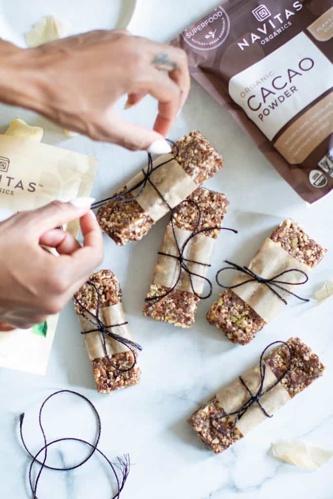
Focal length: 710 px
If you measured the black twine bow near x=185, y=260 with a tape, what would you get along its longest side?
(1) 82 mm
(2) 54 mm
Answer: 1
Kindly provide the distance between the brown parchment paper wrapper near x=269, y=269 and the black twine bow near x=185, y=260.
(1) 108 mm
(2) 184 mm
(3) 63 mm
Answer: 3
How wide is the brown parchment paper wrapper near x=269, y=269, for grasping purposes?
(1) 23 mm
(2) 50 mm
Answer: 2
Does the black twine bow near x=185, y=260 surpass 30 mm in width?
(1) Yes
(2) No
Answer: 1
